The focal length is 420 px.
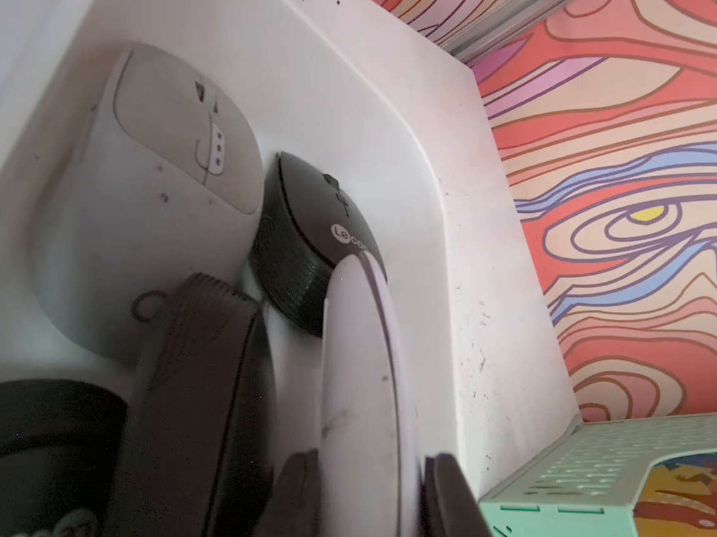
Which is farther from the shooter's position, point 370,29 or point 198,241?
point 370,29

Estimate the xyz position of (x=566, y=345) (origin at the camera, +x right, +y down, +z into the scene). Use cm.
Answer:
(26.8, 9.0, 52.9)

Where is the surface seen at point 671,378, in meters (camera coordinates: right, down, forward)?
(0.358, 0.116, 0.467)

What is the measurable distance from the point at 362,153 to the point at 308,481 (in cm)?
18.0

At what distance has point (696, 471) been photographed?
0.354 m

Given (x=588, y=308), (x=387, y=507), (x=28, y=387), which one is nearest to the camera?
(x=387, y=507)

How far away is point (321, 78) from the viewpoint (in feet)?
0.683

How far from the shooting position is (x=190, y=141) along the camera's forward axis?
129mm

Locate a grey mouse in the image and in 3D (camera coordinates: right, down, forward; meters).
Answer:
[164, 178], at (-0.055, -0.024, 0.122)

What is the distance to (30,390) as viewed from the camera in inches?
4.01

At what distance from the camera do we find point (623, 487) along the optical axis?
25.0 cm

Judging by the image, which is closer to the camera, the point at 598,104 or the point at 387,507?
the point at 387,507

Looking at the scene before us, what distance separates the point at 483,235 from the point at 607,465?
20.4 cm

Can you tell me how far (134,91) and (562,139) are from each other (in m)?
0.515

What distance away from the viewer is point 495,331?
367 mm

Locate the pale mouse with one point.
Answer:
[359,372]

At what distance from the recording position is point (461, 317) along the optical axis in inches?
12.84

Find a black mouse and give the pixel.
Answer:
(313,237)

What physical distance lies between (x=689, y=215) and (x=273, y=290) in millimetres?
486

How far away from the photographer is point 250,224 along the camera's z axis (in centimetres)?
14.2
